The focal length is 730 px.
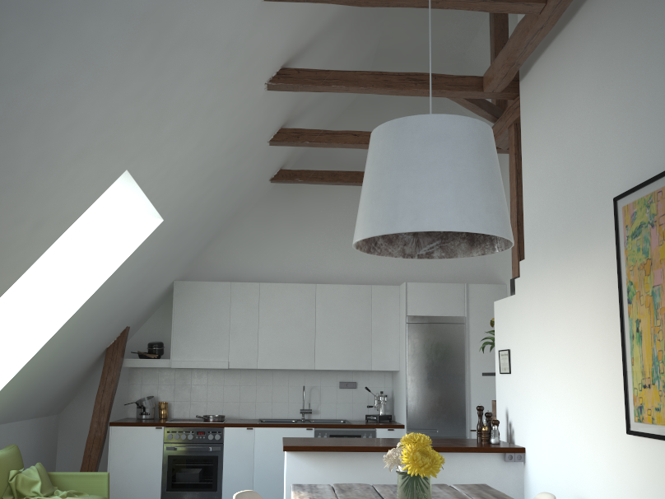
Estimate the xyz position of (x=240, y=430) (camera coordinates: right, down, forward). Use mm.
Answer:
(-908, 1788, 7191)

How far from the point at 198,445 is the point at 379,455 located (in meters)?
2.72

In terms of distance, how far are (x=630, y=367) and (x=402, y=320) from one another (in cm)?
417

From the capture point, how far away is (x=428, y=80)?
17.9ft

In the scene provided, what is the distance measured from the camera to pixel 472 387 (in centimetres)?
743

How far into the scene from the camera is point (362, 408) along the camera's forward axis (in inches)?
317

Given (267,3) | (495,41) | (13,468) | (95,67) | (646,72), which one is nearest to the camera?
(95,67)

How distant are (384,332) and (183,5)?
16.1 ft

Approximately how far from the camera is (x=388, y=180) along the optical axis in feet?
9.85

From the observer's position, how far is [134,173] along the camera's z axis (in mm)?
4494

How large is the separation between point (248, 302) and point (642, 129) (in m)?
4.92

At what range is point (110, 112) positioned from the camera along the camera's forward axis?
3.62m

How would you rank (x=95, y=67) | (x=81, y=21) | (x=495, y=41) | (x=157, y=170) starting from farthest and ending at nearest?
(x=495, y=41), (x=157, y=170), (x=95, y=67), (x=81, y=21)

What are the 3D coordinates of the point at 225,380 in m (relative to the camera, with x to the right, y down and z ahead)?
(-1.17, 1.44, 7.99)

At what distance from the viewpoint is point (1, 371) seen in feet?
17.9

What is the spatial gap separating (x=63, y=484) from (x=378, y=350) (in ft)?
11.0

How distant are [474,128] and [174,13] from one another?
1.51 metres

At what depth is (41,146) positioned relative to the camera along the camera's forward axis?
330 cm

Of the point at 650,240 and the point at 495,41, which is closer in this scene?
the point at 650,240

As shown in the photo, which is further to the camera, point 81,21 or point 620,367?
point 620,367

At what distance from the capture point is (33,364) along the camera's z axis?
5.65 metres

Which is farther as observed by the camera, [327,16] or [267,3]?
[327,16]

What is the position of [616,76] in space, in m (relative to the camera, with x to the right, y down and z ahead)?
(1.48, -0.90, 3.84)
